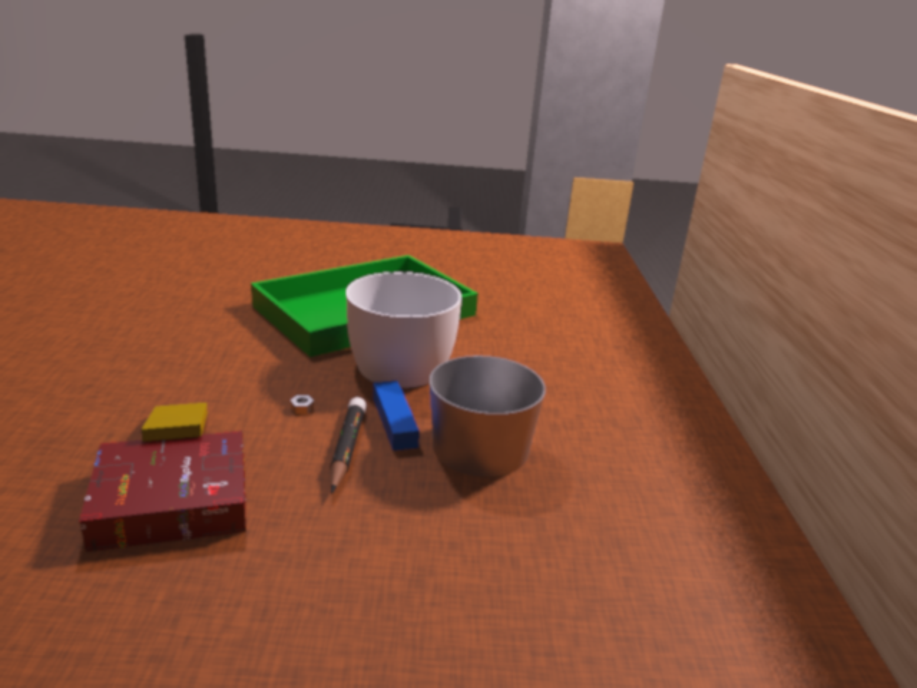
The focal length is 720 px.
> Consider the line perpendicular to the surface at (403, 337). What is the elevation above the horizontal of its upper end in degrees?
approx. 2°
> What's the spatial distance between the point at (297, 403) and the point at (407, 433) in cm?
approx. 12 cm
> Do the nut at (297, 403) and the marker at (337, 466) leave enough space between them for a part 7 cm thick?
nope
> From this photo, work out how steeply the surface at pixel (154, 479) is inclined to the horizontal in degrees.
approx. 0°
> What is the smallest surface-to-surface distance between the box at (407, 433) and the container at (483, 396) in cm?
approx. 1 cm
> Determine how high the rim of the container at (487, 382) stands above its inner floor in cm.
approx. 7 cm
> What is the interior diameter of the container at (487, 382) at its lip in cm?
approx. 10 cm
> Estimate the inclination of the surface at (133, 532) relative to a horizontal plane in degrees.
approx. 90°
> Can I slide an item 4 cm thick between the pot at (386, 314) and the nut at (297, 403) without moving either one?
yep
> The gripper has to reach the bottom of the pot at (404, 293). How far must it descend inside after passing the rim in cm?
approx. 9 cm
